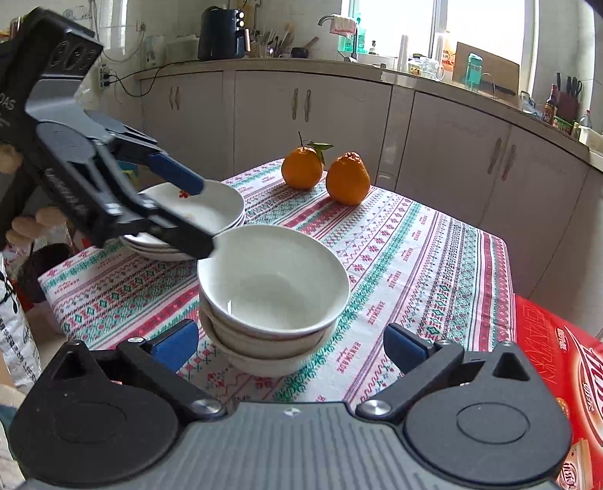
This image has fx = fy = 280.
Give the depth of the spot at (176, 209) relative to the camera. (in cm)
About 41.8cm.
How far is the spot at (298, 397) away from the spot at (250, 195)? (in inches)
I get 14.8in.
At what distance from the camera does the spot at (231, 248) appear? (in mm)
Its depth is about 225mm.
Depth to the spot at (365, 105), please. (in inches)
The camera is 39.7in from the spot at (365, 105).
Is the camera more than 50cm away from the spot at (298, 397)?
No.
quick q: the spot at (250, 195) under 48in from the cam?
Yes.
